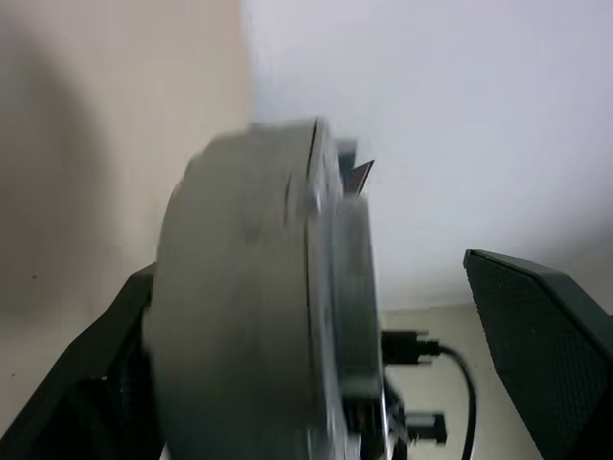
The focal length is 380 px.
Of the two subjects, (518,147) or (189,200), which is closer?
(189,200)

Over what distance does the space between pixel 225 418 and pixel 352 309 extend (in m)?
0.03

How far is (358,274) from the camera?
68mm

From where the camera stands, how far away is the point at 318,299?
59mm

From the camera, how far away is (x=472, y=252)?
3.90 inches

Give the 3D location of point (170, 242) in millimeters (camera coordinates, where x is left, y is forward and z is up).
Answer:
(24, 67, -2)

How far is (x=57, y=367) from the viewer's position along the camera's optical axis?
0.06 metres

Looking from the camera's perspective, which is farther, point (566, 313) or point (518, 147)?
point (518, 147)

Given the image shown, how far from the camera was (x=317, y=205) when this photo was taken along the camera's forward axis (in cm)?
6.4

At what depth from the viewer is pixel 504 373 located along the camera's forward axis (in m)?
0.09

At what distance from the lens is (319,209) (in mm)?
65

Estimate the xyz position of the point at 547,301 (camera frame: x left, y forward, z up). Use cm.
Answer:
(-4.4, 6.8, -1.3)

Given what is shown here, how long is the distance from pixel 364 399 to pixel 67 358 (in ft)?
0.17

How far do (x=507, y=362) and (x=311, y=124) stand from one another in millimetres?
69

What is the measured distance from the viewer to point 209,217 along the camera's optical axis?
6.7 centimetres

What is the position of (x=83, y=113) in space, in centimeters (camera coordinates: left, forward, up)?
(10.0, 16.8, 5.3)

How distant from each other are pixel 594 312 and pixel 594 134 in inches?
37.73

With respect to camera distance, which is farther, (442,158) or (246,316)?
(442,158)

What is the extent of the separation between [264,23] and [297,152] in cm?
56.9

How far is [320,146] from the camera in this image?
3.02 inches
